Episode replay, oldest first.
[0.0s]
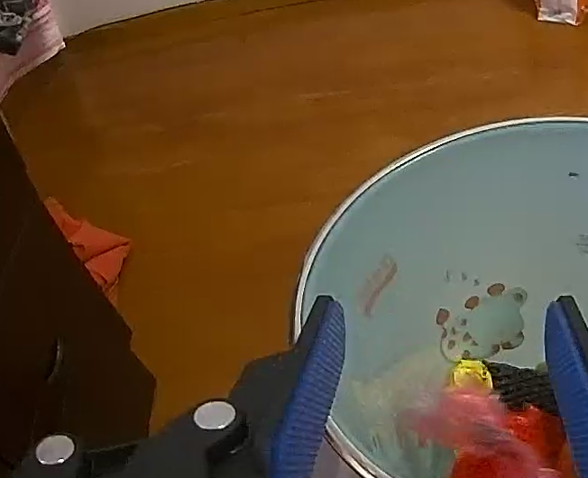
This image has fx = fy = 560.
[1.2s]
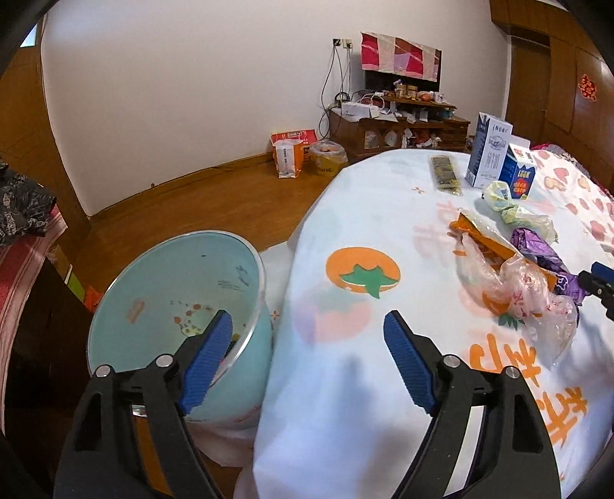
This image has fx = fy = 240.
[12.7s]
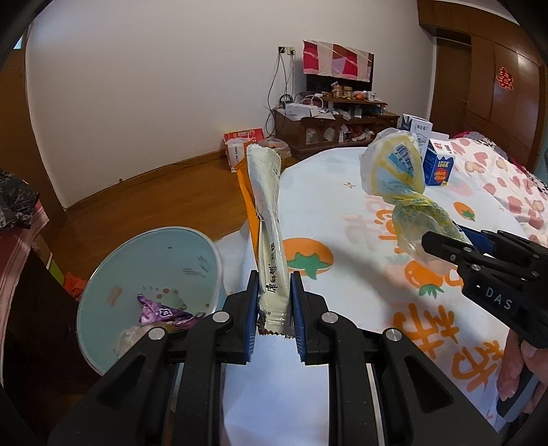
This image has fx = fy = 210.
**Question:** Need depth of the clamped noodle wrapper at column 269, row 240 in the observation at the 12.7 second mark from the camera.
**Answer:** Approximately 120 mm.

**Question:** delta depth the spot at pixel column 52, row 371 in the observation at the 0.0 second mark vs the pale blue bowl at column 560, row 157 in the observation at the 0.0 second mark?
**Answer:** The spot at pixel column 52, row 371 in the observation at the 0.0 second mark is 348 mm farther back.

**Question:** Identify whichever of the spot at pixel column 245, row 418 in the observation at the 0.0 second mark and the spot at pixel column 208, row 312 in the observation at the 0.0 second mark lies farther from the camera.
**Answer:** The spot at pixel column 208, row 312 in the observation at the 0.0 second mark is farther.

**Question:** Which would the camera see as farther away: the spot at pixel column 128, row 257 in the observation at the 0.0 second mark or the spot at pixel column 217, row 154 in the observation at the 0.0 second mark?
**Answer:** The spot at pixel column 217, row 154 in the observation at the 0.0 second mark sits farther back.

